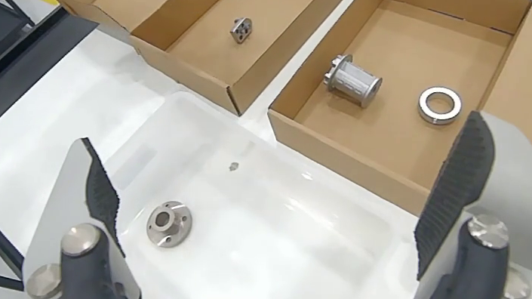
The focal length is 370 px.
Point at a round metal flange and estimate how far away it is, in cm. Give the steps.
Position in the image: (170, 221)
Edge pixels: (169, 201), (169, 247)
Size in pixels = 247 - 201 = 46 px
Actual size ≈ 5.0 cm
Distance from the camera = focal length * actual size / size in pixels = 370 * 5.0 / 46 = 40.2 cm
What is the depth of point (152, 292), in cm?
39.8
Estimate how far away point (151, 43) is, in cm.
57.9
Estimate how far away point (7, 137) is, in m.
0.549
